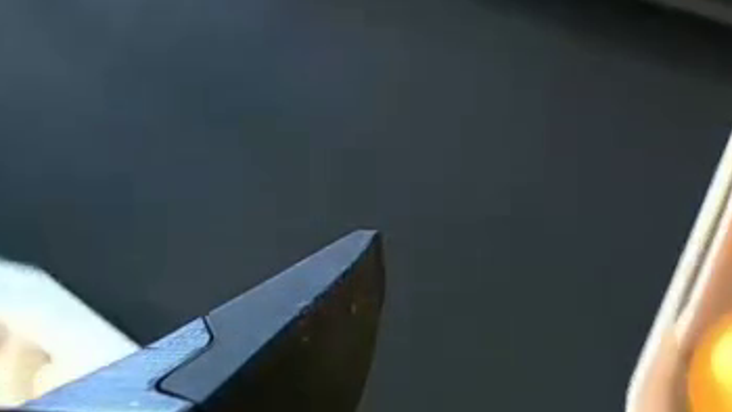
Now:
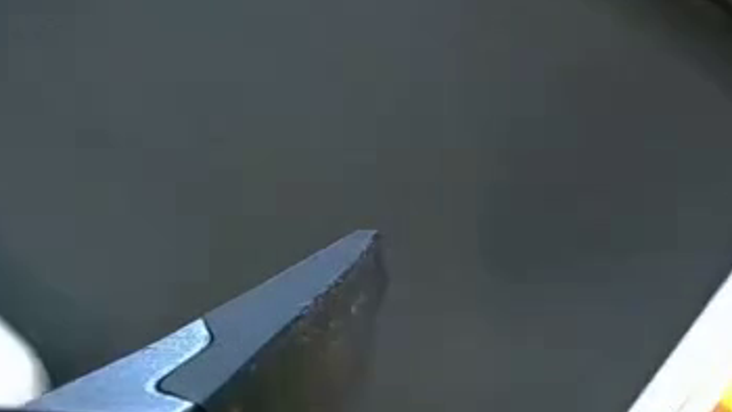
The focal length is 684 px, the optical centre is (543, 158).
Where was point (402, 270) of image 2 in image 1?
[495, 275]
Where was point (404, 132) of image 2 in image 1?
[480, 172]
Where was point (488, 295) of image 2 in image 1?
[564, 277]
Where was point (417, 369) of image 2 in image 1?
[519, 350]
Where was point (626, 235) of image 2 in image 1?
[661, 204]
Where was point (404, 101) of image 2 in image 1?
[476, 150]
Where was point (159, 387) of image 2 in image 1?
on the gripper
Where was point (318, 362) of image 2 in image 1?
on the gripper
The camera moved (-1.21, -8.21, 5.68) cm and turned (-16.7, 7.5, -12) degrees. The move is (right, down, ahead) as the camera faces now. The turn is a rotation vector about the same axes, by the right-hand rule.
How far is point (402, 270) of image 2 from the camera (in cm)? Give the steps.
Same point in image 1: (495, 275)
Lens distortion: small
Corrected for the turn = (495, 275) rotated by (16.7, -7.5, 12) degrees = (401, 53)
Shift in y = 53 - 270 = -217 px
Pixels from centre = 53 - 158 = -105 px
Depth = (focal length × move down - pixels from centre × move ahead) / shift = (684 × (-8.21) - (-105) × 5.68) / (-217) = (-5615.64 - (-596.4)) / (-217) = -5019.24 / (-217) = 23.1 cm
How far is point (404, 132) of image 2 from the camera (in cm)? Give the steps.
Same point in image 1: (480, 172)
Lens distortion: small
Corrected for the turn = (480, 172) rotated by (16.7, -7.5, 12) degrees = (404, -57)
Shift in y = -57 - 132 = -189 px
Pixels from centre = -57 - 158 = -215 px
Depth = (focal length × move down - pixels from centre × move ahead) / shift = (684 × (-8.21) - (-215) × 5.68) / (-189) = (-5615.64 - (-1221.2)) / (-189) = -4394.44 / (-189) = 23.3 cm
